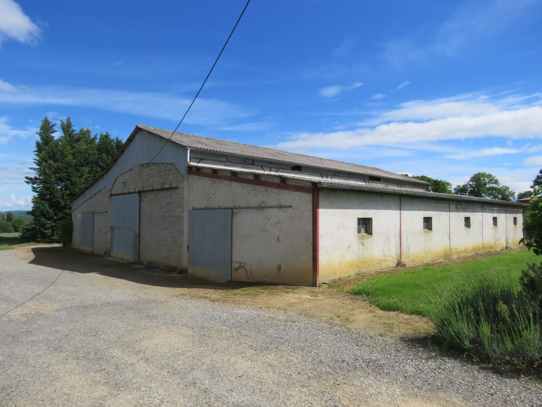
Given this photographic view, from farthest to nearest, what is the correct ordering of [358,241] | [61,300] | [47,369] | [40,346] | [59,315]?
[358,241] → [61,300] → [59,315] → [40,346] → [47,369]

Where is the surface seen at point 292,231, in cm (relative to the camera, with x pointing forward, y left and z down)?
(956, -60, 79)

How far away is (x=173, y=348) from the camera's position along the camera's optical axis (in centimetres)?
493

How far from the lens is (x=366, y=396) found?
354 cm

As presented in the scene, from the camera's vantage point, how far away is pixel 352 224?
34.6 feet

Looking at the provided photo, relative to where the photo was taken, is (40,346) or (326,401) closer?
(326,401)

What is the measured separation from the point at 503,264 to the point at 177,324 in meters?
12.1

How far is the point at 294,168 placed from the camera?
1755 centimetres

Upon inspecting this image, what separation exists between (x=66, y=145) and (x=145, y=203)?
97.4ft

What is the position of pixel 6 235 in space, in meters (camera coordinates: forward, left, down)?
(45.00, 35.26, 4.27)

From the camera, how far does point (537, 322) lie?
4414 millimetres

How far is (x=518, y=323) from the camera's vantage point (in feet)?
14.6

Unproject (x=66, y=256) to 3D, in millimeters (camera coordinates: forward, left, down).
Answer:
(19094, 11547, 2993)

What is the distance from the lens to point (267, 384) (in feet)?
12.6

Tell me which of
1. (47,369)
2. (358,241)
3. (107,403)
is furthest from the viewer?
(358,241)

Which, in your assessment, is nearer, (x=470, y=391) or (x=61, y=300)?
(x=470, y=391)

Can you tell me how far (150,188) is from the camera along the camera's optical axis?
48.3ft

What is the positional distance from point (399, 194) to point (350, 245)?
129 inches

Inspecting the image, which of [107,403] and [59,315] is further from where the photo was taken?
[59,315]

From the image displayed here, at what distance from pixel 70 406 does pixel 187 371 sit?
1236 millimetres

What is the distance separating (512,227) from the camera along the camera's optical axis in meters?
20.6

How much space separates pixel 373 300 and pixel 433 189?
154 ft

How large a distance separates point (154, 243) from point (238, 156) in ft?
17.3
